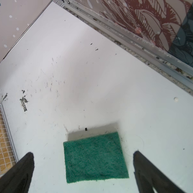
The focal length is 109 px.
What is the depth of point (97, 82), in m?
0.257
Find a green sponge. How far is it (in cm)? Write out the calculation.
Position in the image: (95, 159)
Endpoints: (64, 160), (123, 155)
Size in pixels = √((123 − 64)² + (160 − 155)²) = 59 px
Real size ≈ 11.2 cm
Distance from the camera = focal length × real size / size in pixels = 109 × 11.2 / 59 = 20.7 cm
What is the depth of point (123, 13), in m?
0.271
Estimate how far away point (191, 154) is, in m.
0.171
